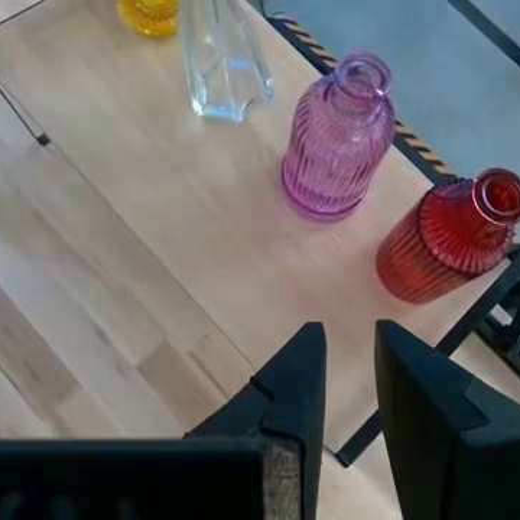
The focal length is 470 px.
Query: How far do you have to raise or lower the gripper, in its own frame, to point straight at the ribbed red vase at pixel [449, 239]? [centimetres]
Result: 2 cm down
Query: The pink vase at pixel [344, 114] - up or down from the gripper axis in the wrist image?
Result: up
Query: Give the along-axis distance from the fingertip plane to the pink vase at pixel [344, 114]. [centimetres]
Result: 17 cm
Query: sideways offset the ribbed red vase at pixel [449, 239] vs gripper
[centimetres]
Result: 7 cm right
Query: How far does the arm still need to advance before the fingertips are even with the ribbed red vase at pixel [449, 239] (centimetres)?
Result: 14 cm
